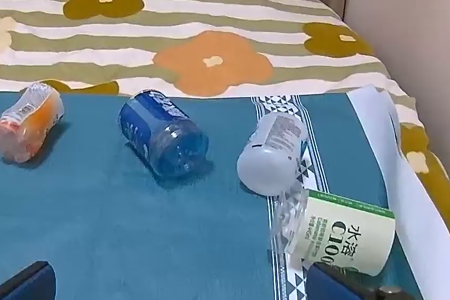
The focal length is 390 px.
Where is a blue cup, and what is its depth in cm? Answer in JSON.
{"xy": [161, 136], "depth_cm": 36.7}
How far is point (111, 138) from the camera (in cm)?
44.2
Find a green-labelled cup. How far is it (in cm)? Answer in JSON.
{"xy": [340, 230], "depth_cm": 28.9}
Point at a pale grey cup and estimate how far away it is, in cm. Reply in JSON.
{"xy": [269, 150], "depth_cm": 34.5}
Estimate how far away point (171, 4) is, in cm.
105.9
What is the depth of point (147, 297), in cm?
31.0
